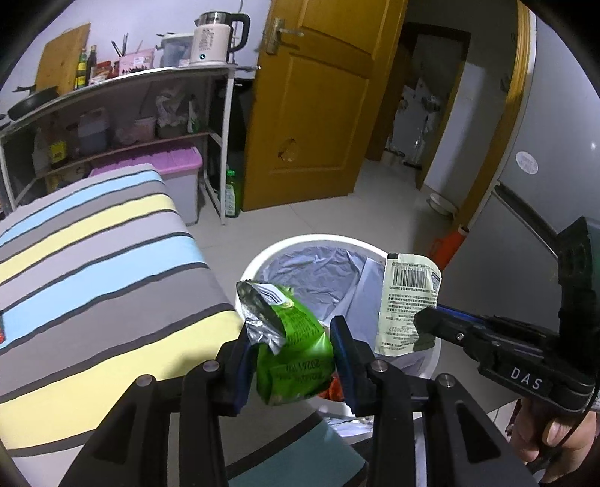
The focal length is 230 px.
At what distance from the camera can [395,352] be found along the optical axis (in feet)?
0.511

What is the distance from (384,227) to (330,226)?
0.397 m

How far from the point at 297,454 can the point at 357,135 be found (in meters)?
1.476

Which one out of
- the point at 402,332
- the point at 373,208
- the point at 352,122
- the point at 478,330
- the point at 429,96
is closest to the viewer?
the point at 478,330

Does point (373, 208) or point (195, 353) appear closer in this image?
point (195, 353)

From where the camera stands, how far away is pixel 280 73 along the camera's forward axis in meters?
0.730

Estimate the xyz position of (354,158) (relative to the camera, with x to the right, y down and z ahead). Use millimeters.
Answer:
(371, -666, 1350)

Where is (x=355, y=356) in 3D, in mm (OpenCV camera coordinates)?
(23, 37, 83)

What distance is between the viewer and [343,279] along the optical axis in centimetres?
36.3

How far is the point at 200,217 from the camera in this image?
1068 mm

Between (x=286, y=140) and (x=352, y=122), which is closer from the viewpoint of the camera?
(x=286, y=140)

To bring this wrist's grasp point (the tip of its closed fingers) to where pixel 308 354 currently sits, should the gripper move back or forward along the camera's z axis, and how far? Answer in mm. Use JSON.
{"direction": "back", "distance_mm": 42}

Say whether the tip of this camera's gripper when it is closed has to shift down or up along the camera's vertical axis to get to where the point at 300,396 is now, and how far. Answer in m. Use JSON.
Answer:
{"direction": "down", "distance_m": 0.023}

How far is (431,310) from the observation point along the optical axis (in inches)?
5.61

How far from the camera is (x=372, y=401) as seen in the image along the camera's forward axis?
62 mm

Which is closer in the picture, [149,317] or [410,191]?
[149,317]

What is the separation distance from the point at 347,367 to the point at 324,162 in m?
1.319

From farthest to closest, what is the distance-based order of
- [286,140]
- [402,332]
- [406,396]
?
[286,140] > [402,332] > [406,396]

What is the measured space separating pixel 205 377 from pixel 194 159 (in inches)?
38.61

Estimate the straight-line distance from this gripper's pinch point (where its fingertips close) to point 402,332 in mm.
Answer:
85

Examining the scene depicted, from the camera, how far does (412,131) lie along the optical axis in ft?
8.670

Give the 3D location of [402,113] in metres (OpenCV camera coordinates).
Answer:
(1.388, -1.951, 2.339)

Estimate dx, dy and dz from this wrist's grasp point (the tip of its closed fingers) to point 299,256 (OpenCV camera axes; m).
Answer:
(0.003, -0.043, 0.192)

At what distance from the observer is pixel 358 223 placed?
1.324 m

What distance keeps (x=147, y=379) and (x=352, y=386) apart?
0.073 metres

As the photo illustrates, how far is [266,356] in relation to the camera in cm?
8.2

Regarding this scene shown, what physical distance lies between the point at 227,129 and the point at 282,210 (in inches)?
22.89
